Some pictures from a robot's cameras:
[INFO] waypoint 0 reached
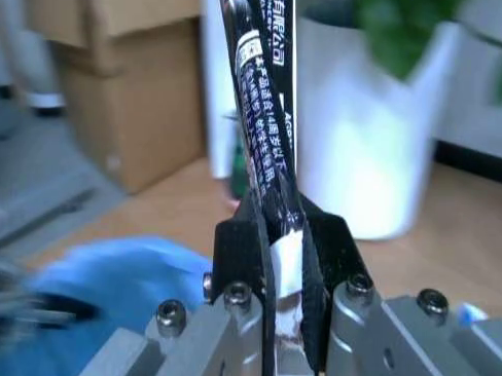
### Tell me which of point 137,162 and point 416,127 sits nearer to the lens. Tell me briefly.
Looks like point 416,127.

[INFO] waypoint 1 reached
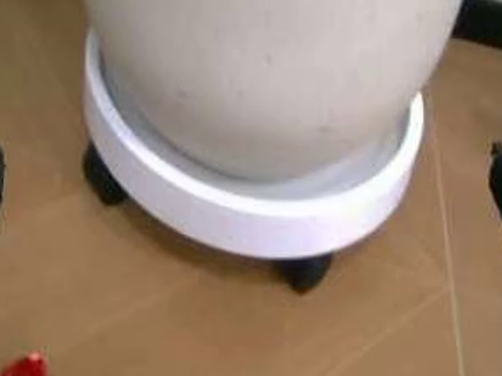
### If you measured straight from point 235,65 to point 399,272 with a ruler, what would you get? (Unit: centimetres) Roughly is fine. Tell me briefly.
The distance is about 31cm.

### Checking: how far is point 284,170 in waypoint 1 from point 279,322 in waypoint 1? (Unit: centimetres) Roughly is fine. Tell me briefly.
My estimate is 13cm.

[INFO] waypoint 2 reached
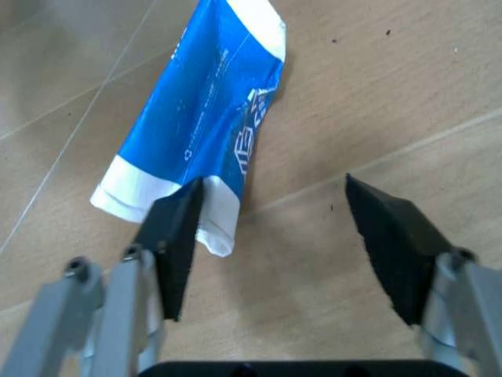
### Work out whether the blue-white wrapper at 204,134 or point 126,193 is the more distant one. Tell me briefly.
I think the blue-white wrapper at 204,134.

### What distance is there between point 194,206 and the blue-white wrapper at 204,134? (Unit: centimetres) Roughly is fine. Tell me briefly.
It's about 4cm.

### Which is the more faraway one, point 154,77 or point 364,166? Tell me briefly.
Point 154,77 is more distant.

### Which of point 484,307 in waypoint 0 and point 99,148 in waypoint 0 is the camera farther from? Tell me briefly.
Point 99,148 in waypoint 0 is further away.

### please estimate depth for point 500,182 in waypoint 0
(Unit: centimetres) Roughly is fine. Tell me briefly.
Somewhere near 107cm.

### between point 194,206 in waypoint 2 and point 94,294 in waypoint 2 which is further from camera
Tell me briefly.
That's point 194,206 in waypoint 2.

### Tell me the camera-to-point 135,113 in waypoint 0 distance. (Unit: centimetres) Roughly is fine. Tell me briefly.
It's about 104cm away.

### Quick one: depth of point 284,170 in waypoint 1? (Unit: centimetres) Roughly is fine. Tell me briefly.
Around 52cm.

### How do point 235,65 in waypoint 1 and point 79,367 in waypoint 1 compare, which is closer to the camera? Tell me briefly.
Point 235,65 in waypoint 1 is in front.

